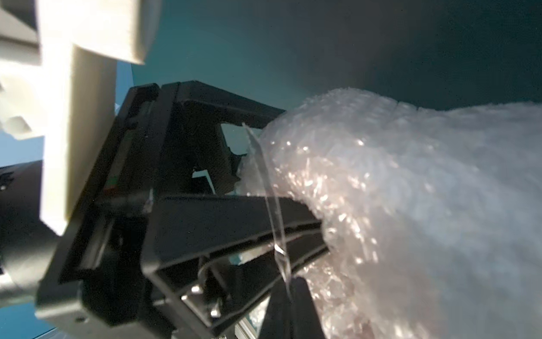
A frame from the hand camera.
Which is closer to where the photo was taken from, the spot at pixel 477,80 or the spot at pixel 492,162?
spot at pixel 492,162
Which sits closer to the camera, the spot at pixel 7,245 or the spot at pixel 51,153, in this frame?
spot at pixel 51,153
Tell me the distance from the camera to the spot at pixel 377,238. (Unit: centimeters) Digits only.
8.8
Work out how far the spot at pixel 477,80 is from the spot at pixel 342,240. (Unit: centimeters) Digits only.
9.4
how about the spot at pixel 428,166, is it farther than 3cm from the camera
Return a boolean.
True
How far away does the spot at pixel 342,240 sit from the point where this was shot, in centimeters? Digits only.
9.6
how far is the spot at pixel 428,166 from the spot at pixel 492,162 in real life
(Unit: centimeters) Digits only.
1.5
